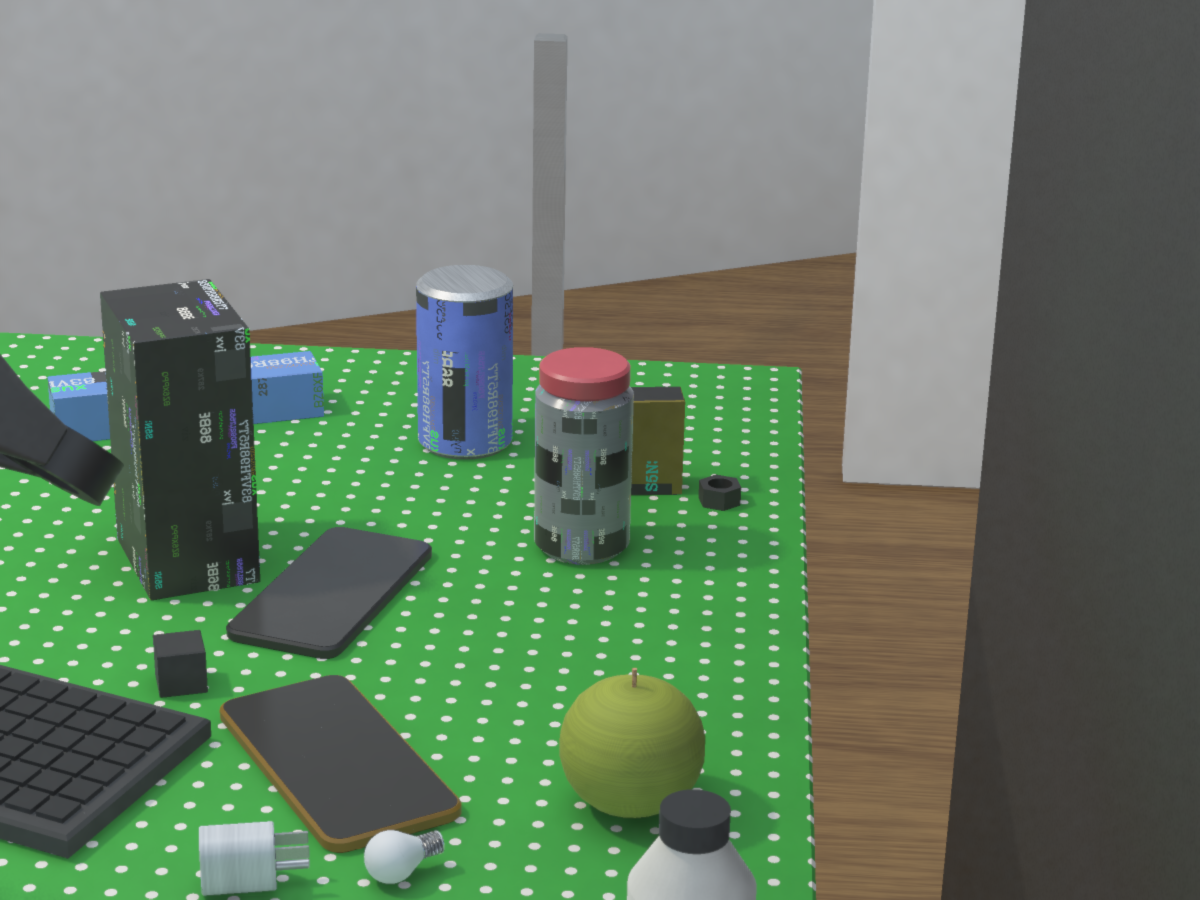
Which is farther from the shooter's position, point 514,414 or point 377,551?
point 514,414

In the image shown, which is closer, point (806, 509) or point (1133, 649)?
point (1133, 649)

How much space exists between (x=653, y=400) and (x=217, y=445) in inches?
11.94

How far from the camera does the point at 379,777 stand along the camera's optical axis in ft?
4.000

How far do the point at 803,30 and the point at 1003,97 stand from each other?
1.117m

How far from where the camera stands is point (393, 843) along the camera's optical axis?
3.721ft

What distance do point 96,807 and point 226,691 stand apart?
0.494 ft

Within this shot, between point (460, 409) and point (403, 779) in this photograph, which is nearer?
point (403, 779)

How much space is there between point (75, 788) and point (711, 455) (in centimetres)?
58.4

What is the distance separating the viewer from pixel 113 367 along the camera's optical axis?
1.413 meters

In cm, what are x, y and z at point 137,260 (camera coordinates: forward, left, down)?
(413.4, 82.0, -33.6)

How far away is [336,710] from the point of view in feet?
4.203

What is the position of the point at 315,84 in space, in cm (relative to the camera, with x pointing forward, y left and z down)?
(414.2, 50.5, -64.9)

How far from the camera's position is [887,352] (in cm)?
361.2

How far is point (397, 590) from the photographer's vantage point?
142.3 cm

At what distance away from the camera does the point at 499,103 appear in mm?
4299

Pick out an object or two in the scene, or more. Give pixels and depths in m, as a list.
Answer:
- bulb (399, 854): 1.133 m
- block (180, 663): 1.300 m

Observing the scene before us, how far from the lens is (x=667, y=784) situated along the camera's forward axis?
1.173 m
